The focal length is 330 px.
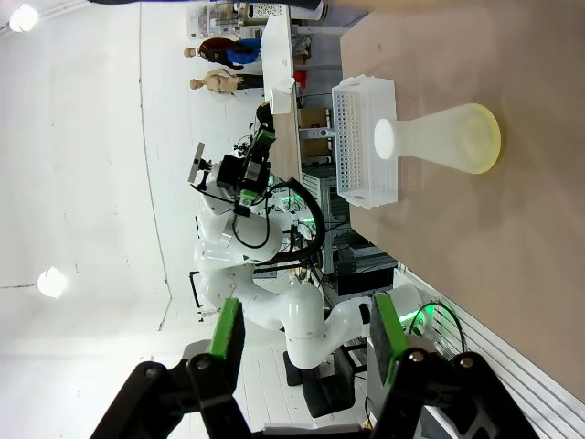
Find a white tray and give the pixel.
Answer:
(366, 137)

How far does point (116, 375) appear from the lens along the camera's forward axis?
3152 millimetres

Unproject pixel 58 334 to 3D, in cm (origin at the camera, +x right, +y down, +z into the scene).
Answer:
(-329.6, 153.4, 360.1)

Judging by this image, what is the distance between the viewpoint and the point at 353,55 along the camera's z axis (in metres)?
0.818

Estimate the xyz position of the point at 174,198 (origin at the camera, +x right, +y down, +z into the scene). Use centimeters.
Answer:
(-172.8, -36.3, 454.5)

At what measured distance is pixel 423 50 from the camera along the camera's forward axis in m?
0.517

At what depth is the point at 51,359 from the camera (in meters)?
3.131

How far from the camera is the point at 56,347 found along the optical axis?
3.350m

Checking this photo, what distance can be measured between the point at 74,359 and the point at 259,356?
2369 mm

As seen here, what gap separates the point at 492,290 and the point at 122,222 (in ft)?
16.083

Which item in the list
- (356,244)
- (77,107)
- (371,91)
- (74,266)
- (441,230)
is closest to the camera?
(441,230)

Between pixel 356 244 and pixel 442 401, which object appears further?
pixel 356 244

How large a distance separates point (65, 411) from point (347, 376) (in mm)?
2945

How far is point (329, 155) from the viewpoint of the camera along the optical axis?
375.7 centimetres

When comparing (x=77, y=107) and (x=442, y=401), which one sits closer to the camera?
(x=442, y=401)

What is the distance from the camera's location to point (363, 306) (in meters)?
0.883

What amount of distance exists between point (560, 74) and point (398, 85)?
0.398 m

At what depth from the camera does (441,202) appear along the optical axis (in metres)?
0.549
